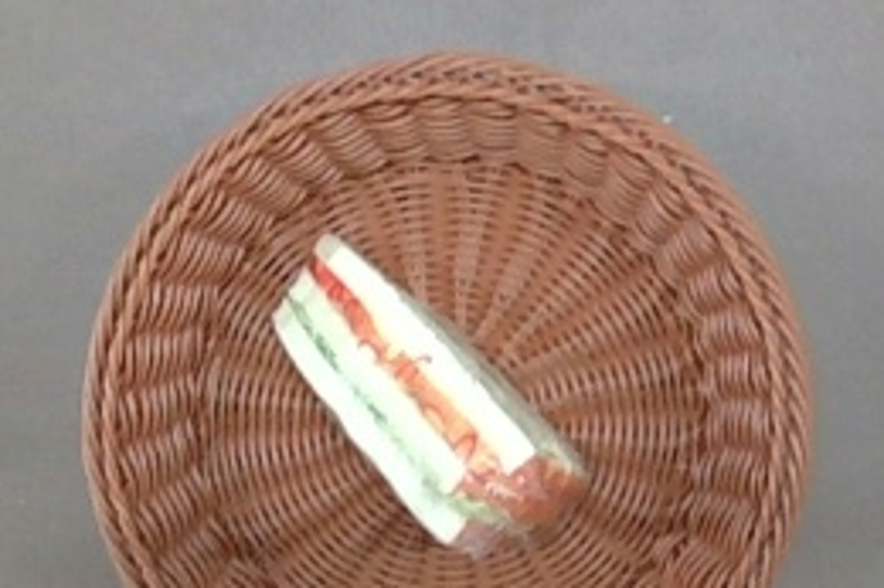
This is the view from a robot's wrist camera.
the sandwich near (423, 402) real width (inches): 2.2
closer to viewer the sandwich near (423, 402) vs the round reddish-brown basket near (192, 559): sandwich
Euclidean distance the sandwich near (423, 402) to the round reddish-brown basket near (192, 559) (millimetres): 147
